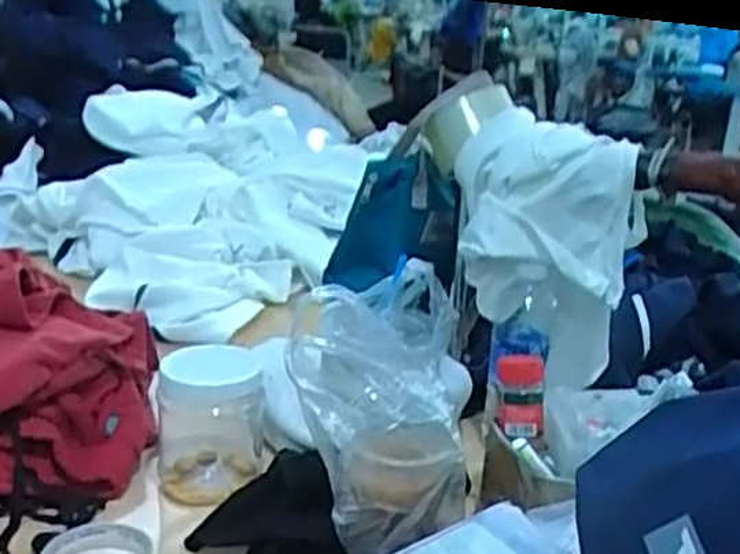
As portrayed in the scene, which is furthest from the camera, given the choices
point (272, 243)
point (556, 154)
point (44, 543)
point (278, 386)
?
point (272, 243)

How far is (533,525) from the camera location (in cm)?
63.1

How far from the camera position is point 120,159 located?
148.8cm

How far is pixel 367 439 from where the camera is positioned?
0.640 m

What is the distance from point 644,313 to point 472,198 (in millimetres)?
285

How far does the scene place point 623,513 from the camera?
1.539 feet

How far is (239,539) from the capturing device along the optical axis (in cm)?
74.0

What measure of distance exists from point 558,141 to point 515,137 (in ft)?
0.183

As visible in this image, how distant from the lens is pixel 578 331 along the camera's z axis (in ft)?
2.954

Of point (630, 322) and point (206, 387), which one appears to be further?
point (630, 322)

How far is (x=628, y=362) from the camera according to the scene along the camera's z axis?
0.968 meters

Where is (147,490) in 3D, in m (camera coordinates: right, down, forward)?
(-0.205, 0.197, 0.816)

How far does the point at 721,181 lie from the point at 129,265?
85.9 cm

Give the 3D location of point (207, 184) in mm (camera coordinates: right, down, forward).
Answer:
(-268, -154, 1458)

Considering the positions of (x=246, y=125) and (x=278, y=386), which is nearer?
(x=278, y=386)

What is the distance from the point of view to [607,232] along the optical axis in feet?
2.700

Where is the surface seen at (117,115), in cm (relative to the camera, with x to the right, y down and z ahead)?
(-45.8, -29.3, 160.4)

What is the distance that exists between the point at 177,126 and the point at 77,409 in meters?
0.990

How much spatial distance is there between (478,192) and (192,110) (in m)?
1.076

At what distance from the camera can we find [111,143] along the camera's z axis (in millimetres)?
1669

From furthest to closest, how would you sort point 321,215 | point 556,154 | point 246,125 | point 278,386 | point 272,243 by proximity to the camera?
point 246,125
point 321,215
point 272,243
point 278,386
point 556,154

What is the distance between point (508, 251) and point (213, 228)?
2.096ft

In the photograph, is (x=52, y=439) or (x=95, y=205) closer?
(x=52, y=439)
